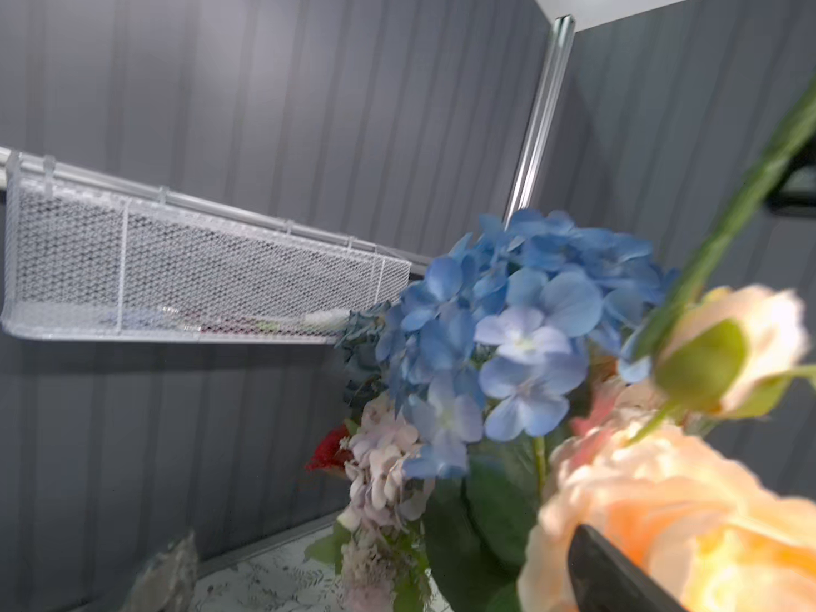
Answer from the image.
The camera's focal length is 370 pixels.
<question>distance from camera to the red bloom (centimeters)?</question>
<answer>37.6 cm.</answer>
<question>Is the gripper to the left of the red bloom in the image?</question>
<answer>No.</answer>
